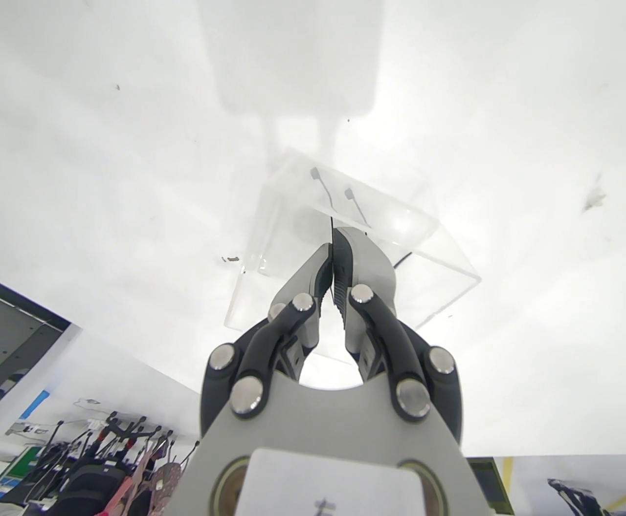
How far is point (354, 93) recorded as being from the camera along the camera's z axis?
0.090 metres

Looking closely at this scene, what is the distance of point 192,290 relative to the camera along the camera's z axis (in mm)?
171

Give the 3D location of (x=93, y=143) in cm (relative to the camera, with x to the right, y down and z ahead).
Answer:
(-11.9, -4.9, 10.8)

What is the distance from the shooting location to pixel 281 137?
10.2 cm

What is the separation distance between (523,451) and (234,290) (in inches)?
20.06

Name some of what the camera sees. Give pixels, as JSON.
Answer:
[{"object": "clear box", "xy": [430, 229]}, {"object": "thin black zip tie", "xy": [315, 172]}]

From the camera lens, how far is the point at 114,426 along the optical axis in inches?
105.79

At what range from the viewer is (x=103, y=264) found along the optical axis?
0.159m

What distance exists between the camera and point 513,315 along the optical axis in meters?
0.165

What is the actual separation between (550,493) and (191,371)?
5334 mm

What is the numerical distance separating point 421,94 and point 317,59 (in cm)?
4.4

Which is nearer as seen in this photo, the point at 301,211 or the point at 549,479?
the point at 301,211

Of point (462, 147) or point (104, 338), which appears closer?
point (462, 147)

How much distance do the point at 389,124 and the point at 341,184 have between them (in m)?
0.035

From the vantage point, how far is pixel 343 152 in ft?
0.342

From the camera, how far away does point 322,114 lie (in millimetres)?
95

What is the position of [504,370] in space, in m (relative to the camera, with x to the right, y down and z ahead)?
(0.168, 0.125, 0.212)

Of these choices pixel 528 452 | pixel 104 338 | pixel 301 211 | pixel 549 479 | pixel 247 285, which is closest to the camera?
pixel 301 211
